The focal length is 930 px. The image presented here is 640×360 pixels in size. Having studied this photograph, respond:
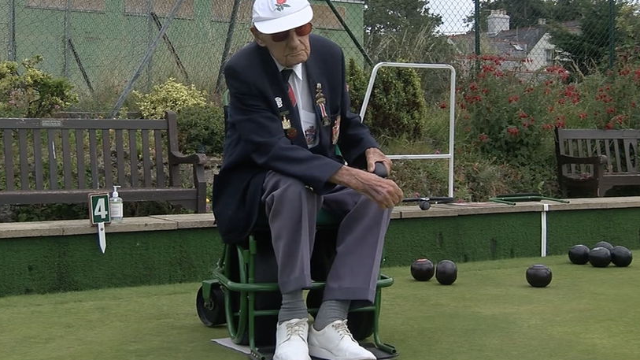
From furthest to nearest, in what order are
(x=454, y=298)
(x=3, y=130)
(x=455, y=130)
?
1. (x=455, y=130)
2. (x=3, y=130)
3. (x=454, y=298)

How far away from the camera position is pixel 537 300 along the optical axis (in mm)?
4290

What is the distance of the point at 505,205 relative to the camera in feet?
19.4

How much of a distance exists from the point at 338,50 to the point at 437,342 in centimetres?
112

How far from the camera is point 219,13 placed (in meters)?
8.63

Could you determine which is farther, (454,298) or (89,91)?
(89,91)

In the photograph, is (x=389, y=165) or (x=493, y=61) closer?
(x=389, y=165)

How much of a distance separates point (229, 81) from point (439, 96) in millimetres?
5898

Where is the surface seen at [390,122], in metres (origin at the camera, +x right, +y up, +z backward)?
(0.58, 0.47, -7.67)

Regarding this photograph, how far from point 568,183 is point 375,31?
3.42 meters

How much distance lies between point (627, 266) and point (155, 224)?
2.69 metres

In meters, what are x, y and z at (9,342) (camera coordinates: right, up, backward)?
(-1.13, -0.59, -3.40)

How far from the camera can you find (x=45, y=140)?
6008 millimetres

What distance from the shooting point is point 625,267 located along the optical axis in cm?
537

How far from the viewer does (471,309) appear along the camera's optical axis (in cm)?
406

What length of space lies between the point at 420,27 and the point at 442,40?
0.31 m

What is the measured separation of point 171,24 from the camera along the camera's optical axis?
8423 millimetres

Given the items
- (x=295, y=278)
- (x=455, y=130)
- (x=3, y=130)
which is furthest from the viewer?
(x=455, y=130)

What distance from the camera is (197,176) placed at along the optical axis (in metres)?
5.50

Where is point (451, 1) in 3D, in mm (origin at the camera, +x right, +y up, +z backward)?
(1269, 1717, -8976)

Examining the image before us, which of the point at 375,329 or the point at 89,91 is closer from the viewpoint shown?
the point at 375,329

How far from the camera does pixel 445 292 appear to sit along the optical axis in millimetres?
4529

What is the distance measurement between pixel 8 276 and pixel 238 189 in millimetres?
1828
